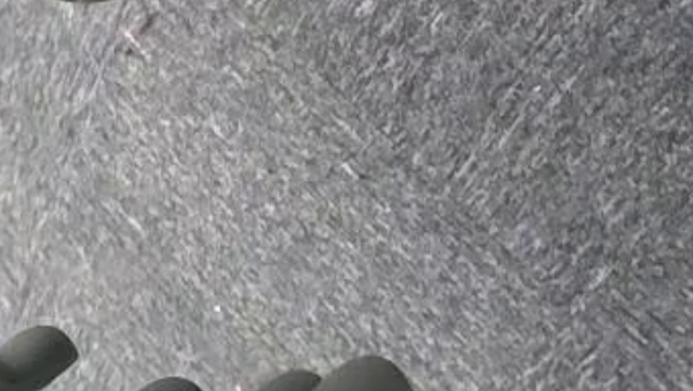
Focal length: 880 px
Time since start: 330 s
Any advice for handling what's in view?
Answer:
There's no loose object to pick up here, so keep the fingertips clear of the surface to avoid scraping it.
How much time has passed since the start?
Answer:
330 seconds have passed since the start.
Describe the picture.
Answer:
A blurry, speckled grey surface that looks like carpet fills the view, with dark rounded gripper fingertips along the bottom edge.
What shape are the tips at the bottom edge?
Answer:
Rounded, like blunt fingertips
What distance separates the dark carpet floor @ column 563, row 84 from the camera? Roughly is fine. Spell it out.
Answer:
Six hundred eighteen millimetres
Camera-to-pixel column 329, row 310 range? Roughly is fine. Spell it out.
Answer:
Seven hundred eighty-one millimetres
